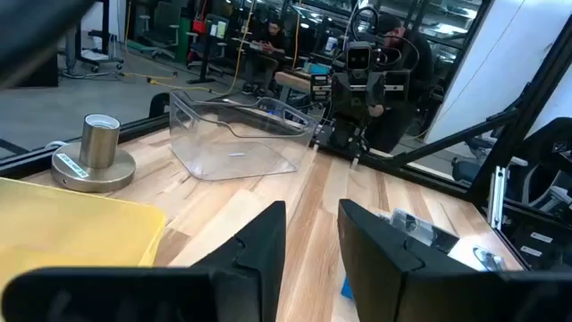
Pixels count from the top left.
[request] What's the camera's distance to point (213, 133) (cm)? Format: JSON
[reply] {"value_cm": 43.8}
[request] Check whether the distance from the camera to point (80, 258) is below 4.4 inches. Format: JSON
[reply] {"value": false}
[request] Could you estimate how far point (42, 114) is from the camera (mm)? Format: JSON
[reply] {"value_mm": 2351}
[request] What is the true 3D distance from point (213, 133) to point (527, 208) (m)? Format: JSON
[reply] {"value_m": 0.799}
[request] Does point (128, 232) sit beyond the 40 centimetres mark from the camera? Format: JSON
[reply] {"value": false}
